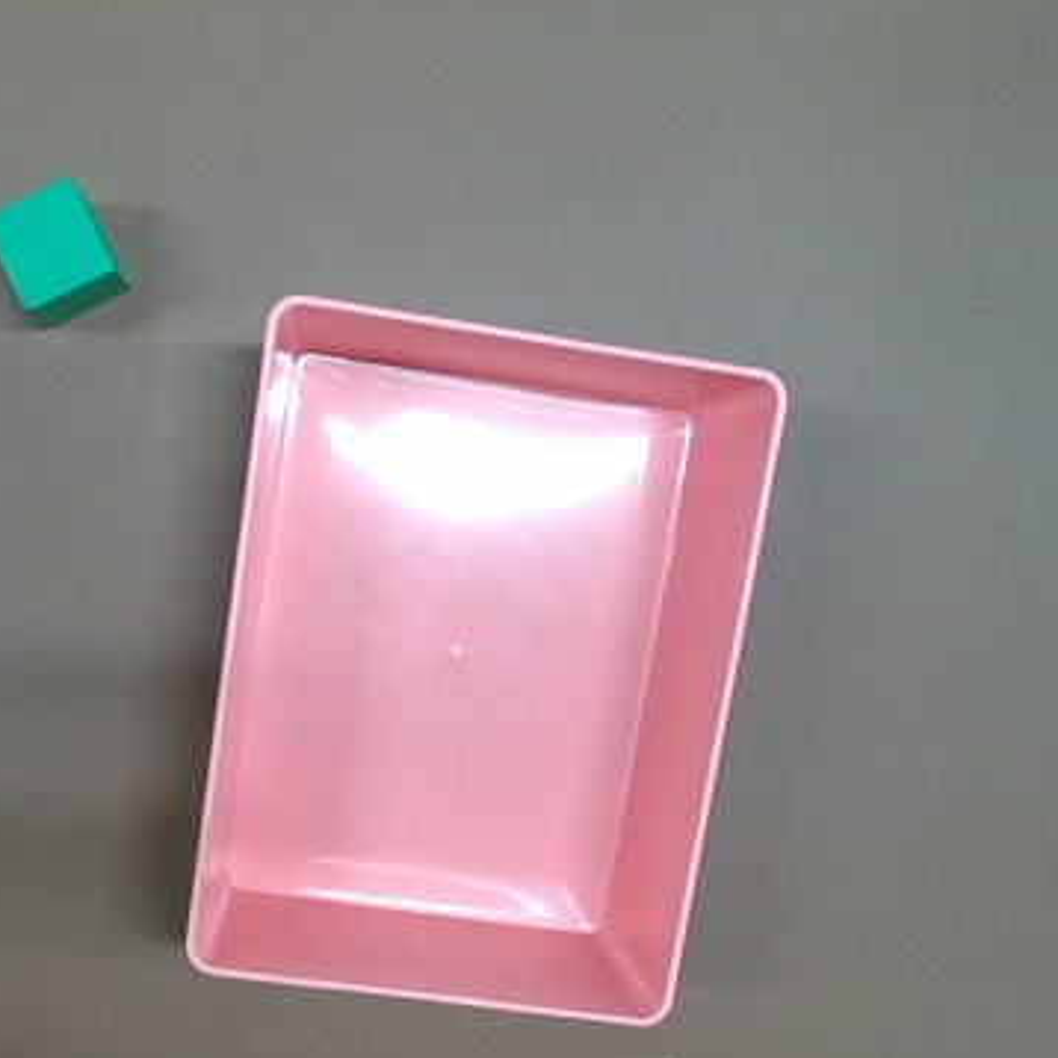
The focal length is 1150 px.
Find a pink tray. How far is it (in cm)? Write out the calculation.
Pixel: (728, 642)
Edges: (441, 999), (529, 334)
Size in the image = √((529 - 441)² + (999 - 334)²) = 671 px
True size ≈ 33.1 cm
Depth = focal length · true size / size in the image = 1150 · 33.1 / 671 = 56.7 cm
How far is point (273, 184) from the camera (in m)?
0.602
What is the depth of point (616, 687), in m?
0.649
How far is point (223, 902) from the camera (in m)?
0.625
